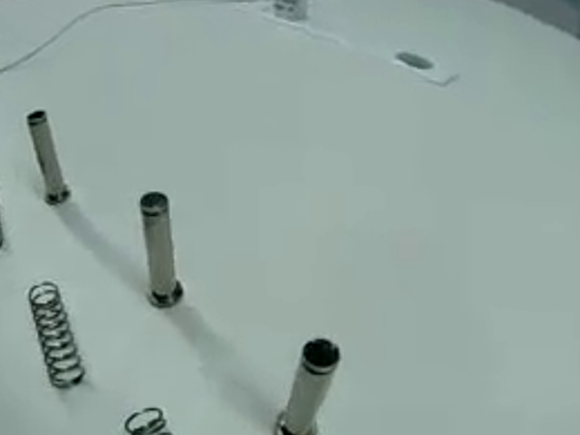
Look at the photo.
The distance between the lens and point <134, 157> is 29.8 centimeters.
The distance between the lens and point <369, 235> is 26.5 centimeters.
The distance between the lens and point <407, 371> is 19.9 centimeters.
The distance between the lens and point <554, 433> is 17.8 centimeters.
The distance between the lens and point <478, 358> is 20.8 centimeters.
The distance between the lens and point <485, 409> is 18.7 centimeters.
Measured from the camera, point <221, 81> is 39.6 centimeters away.
